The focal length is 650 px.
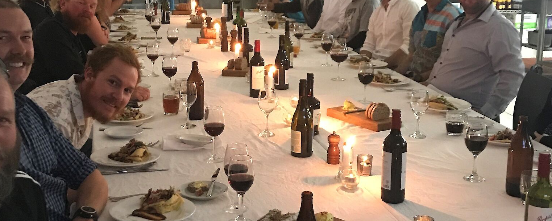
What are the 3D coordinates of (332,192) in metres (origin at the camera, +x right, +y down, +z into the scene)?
(0.16, 0.23, 1.81)

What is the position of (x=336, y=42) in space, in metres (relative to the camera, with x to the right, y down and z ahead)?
(0.39, -0.44, 4.19)

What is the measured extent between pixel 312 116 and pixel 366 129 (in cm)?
32

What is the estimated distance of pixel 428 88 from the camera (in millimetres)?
3370

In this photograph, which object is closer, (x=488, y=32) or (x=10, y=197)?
(x=10, y=197)

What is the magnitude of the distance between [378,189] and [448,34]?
2162 mm

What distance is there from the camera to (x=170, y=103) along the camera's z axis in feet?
8.73

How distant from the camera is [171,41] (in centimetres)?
414

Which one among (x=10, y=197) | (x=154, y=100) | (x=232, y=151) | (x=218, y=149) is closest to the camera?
(x=10, y=197)

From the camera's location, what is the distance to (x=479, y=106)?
142 inches

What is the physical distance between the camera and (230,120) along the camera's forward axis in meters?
2.61

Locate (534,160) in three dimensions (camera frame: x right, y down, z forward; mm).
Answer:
(800, 154, 2047)

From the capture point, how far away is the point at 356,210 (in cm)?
169

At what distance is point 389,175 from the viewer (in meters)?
1.72

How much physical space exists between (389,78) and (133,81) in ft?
5.04

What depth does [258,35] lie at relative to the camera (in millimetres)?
5251

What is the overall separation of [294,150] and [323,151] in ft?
0.38

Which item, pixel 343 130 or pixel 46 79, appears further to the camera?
pixel 46 79

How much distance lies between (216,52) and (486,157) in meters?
2.57

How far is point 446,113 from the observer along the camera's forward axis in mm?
2566

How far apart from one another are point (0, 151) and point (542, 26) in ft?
20.5

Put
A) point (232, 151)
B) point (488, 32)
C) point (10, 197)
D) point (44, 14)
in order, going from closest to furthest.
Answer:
point (10, 197) < point (232, 151) < point (488, 32) < point (44, 14)
